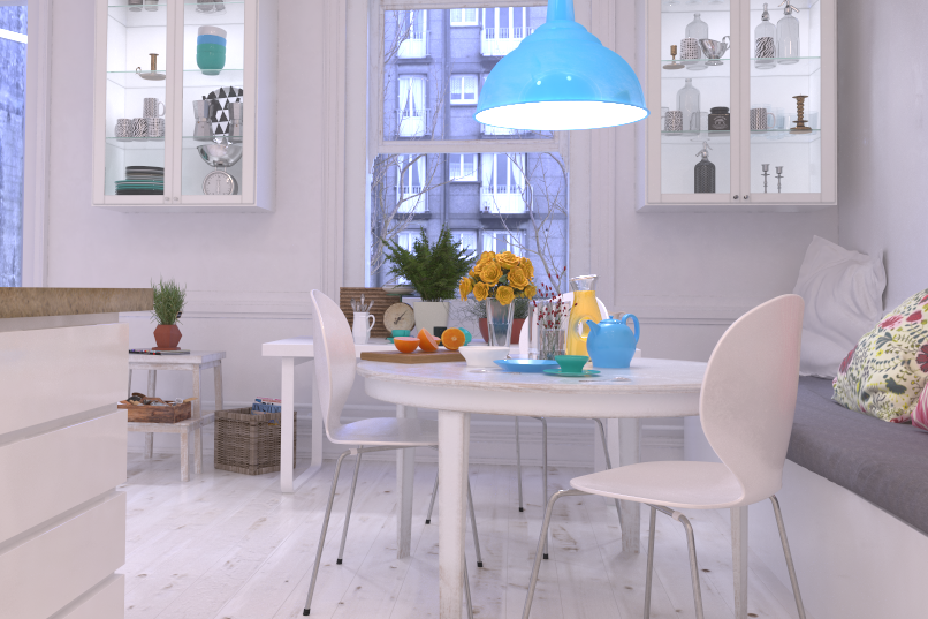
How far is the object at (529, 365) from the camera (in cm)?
277.3
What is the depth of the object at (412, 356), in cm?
316.6
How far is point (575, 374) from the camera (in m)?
2.627
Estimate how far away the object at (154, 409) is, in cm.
457.4
